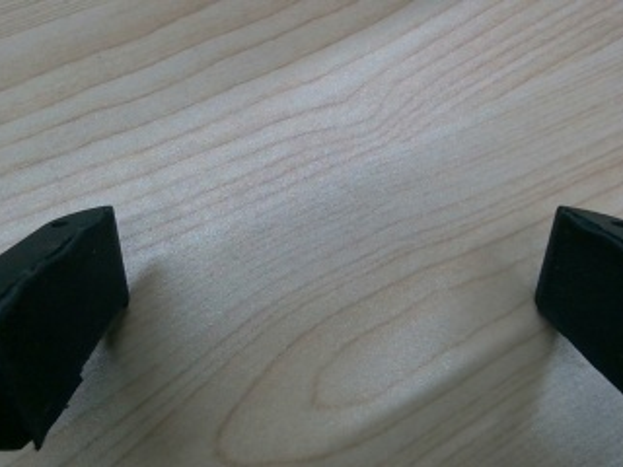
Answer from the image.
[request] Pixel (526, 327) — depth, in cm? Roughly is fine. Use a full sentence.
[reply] Along the camera's viewing axis, pixel (526, 327) is 10 cm out.
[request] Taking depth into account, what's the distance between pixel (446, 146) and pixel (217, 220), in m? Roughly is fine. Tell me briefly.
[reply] Straight-line distance, pixel (446, 146) to pixel (217, 220): 0.06 m.
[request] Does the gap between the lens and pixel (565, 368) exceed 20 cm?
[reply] no
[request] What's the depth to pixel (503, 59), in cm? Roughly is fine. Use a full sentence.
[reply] Looking through the camera, pixel (503, 59) is about 13 cm away.
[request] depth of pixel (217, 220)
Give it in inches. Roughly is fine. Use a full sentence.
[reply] Seen from the camera, pixel (217, 220) lies at a depth of 4 in.
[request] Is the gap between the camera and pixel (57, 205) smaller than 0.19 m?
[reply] yes
